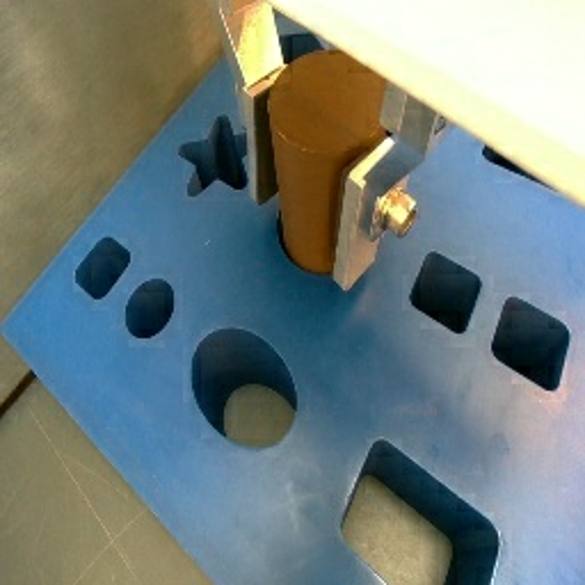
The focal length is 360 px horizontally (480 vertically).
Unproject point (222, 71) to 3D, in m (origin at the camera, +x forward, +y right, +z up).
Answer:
(0.214, -0.038, 0.101)

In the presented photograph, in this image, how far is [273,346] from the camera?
0.508ft

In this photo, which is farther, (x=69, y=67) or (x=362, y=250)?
(x=69, y=67)

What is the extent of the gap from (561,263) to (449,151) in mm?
66

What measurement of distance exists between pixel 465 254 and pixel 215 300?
4.51 inches

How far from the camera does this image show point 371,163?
0.116 meters

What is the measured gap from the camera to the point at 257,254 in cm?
17.3

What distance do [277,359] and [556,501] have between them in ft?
0.342

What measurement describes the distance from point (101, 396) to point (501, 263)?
0.181 metres

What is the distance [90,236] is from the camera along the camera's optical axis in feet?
0.579

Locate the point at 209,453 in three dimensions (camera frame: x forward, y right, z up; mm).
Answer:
(141, -30, -47)

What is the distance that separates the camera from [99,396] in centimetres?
15.5

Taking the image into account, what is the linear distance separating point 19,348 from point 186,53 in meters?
0.173

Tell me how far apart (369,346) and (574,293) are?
84 mm

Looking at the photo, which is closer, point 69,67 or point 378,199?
point 378,199

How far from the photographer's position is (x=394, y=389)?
13.8 centimetres

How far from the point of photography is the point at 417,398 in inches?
5.39

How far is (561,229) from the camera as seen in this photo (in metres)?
0.161

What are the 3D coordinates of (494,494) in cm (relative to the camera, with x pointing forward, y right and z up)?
(12.3, 7.3, -5.2)

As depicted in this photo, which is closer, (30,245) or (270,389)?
(270,389)

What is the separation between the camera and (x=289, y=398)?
0.167m

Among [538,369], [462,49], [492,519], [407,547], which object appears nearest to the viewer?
[462,49]

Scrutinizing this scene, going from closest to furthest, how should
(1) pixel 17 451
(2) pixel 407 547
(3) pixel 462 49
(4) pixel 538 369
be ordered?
(3) pixel 462 49, (2) pixel 407 547, (4) pixel 538 369, (1) pixel 17 451
